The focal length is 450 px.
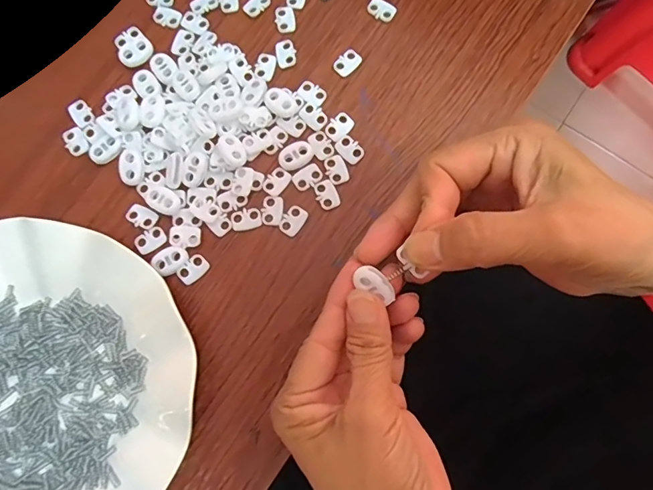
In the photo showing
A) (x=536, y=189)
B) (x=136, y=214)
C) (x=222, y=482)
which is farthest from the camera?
(x=136, y=214)

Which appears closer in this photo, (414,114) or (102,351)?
(102,351)

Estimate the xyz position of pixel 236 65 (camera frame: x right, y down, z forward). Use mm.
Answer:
(-59, -118, 300)

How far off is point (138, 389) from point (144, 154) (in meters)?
0.14

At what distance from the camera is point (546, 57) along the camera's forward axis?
0.30 m

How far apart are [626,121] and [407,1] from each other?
2.414 ft

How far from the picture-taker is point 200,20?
0.31m

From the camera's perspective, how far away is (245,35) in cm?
30.7

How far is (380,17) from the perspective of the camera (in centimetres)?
30.8

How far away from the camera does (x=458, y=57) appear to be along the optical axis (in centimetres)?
30.4

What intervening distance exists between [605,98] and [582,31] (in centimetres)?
16.9

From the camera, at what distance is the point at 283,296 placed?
274 millimetres

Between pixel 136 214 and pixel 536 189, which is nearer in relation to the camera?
pixel 536 189

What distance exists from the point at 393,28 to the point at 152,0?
0.17 m

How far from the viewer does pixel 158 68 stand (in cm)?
29.9

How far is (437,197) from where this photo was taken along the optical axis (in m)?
0.20

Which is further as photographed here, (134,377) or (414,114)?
(414,114)

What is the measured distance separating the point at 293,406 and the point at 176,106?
19.8cm

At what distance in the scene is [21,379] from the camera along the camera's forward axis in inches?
10.28

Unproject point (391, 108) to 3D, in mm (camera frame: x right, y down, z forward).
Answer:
(43, -90, 298)

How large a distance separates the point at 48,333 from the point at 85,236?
0.06 metres

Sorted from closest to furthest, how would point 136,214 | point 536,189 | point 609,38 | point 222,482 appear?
point 536,189, point 222,482, point 136,214, point 609,38

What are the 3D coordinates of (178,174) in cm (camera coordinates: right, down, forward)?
(-9.2, -4.4, 28.2)
